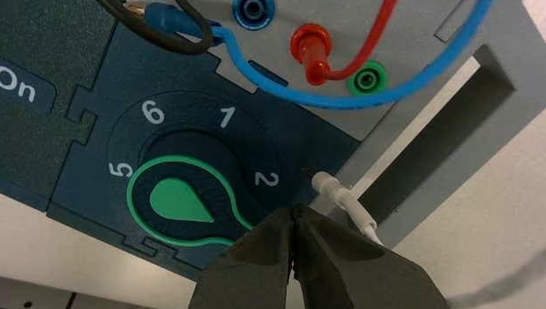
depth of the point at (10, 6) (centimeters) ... 12.7
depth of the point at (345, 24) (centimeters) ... 12.5
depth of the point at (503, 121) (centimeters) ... 13.9
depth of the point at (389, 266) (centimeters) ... 8.6
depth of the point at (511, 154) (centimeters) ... 24.2
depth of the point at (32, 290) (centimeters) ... 48.5
